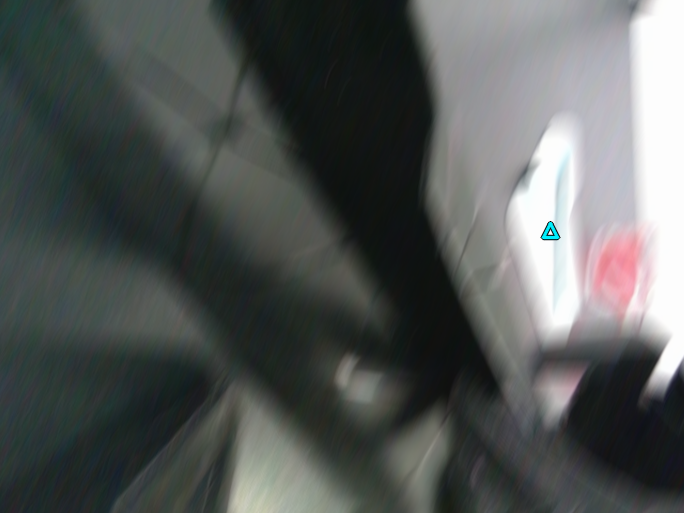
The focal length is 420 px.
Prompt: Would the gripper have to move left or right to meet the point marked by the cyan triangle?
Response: Right.

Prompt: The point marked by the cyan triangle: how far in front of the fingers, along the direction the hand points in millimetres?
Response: 191 millimetres.

